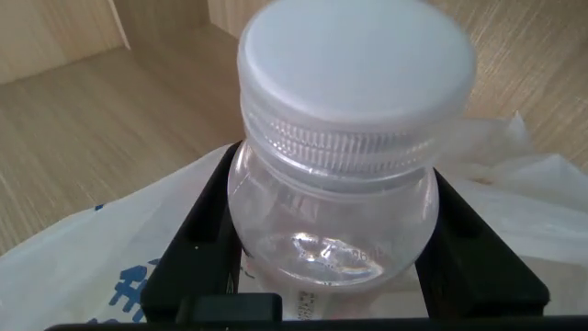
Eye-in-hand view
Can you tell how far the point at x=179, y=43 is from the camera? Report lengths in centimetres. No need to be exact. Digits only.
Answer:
43
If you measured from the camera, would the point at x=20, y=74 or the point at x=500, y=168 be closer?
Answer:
point at x=500, y=168
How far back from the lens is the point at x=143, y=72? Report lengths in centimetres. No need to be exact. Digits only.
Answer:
39
